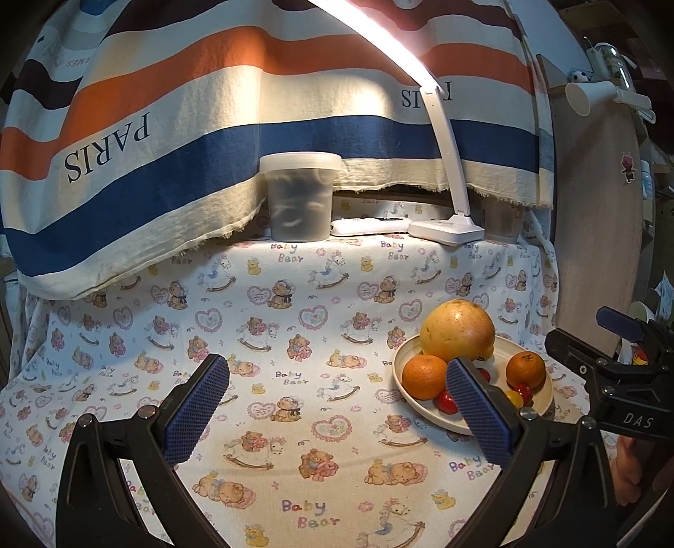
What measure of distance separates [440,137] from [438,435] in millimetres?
363

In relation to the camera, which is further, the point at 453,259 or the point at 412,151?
the point at 412,151

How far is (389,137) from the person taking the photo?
13.35 inches

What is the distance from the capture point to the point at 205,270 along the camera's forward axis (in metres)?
0.269

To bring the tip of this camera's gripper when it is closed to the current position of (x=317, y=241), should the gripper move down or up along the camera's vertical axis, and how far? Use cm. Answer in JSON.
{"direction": "up", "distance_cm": 8.2}

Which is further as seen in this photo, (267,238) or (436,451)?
(267,238)

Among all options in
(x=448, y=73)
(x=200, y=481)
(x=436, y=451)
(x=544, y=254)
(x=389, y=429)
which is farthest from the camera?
(x=544, y=254)

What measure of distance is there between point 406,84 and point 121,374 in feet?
2.009

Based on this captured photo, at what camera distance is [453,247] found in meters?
0.330

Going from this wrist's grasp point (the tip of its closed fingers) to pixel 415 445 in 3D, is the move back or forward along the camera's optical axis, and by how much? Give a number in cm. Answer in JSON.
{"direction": "forward", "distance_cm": 5.1}

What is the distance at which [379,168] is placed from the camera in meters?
0.341

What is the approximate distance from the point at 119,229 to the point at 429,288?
0.390 meters

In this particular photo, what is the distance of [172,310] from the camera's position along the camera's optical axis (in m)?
0.275

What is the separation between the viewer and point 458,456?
16.2 centimetres

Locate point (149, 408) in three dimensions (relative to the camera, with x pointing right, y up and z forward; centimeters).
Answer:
(-6.2, -4.3, 6.3)

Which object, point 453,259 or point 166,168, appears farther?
point 453,259

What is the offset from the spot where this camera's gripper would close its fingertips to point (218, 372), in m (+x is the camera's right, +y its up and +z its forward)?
(-0.049, -0.004, -0.034)

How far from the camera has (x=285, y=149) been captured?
0.325m

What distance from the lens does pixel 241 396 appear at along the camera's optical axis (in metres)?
0.239

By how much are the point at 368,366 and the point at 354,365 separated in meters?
0.017

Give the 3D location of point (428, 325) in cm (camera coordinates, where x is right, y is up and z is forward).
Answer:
(10.3, -4.8, 27.3)

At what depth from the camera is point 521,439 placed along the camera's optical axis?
50 mm

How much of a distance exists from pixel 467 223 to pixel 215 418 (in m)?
0.437

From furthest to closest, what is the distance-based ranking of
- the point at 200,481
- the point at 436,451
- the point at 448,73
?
the point at 448,73 → the point at 436,451 → the point at 200,481

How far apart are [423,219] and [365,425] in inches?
13.83

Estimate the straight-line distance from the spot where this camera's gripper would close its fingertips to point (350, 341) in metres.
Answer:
0.203

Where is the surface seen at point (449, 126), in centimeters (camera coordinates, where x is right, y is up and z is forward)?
(15.5, 21.1, 28.1)
